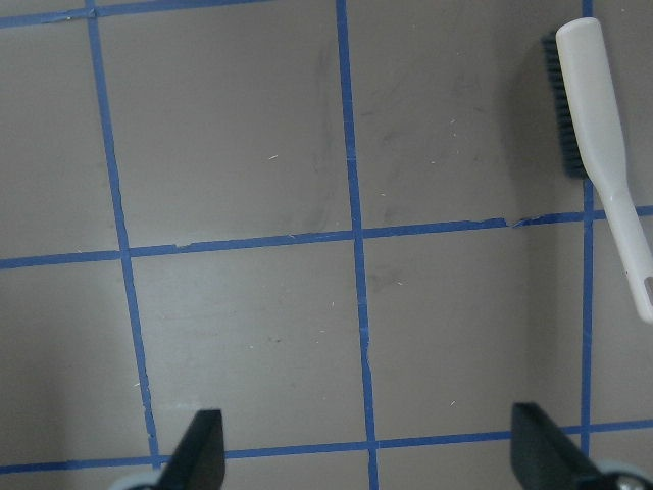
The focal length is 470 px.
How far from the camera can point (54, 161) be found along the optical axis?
476 millimetres

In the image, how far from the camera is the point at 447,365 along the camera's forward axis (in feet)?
1.67

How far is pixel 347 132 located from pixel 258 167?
0.10 metres

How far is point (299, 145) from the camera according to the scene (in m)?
0.47

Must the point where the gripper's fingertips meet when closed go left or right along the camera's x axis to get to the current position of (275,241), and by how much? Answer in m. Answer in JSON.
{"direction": "left", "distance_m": 0.065}

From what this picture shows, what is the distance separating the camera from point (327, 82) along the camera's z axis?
0.46 metres

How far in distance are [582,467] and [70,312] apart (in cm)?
51.6

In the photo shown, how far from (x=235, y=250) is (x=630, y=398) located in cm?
45.5

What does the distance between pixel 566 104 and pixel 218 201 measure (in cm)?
35.6

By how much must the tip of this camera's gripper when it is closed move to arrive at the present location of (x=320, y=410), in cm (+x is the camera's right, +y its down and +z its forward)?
(-2.0, 12.3, 36.0)

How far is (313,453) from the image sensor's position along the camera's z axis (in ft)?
1.74

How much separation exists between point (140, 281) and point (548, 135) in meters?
0.44

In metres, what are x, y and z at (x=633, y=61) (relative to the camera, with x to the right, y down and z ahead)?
(0.293, -0.178, 0.452)

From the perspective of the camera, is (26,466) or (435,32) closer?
(435,32)

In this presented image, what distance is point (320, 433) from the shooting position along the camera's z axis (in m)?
0.53

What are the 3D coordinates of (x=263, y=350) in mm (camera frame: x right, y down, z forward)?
(-69, 112, 508)

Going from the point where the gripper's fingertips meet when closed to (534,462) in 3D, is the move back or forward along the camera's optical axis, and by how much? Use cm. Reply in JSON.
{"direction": "back", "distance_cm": 3.1}

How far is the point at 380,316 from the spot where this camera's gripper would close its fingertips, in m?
0.34

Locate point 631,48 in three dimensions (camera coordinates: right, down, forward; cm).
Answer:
(29.0, -19.0, 45.0)

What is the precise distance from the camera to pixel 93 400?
1.710ft

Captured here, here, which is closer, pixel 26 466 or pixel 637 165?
pixel 637 165

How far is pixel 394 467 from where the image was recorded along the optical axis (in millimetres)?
531

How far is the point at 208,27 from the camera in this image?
1.482 ft

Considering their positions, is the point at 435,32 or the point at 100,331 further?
the point at 100,331

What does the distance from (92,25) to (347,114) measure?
259mm
